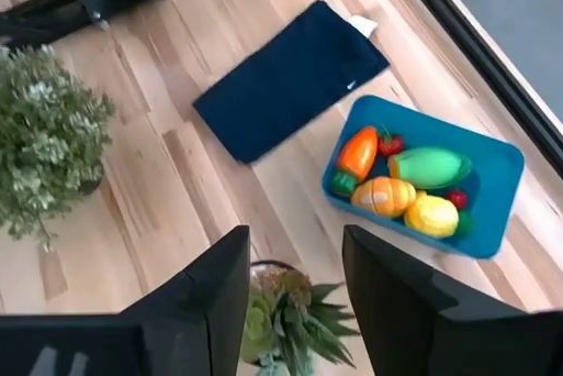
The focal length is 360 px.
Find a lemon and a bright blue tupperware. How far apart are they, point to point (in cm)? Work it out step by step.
Lemon: at (430, 213), depth ~ 37.6 cm
Bright blue tupperware: at (496, 184), depth ~ 39.3 cm
Difference in the image plane ~ 8.7 cm
Depth difference = 39.3 - 37.6 = 1.7 cm
Straight-line distance = sqrt(difference in the image plane**2 + depth difference**2) = sqrt(8.7**2 + 1.7**2) = 8.9 cm
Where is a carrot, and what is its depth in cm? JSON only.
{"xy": [359, 154], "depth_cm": 41.3}
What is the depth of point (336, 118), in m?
0.47
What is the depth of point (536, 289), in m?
0.39
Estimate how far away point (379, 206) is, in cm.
38.3
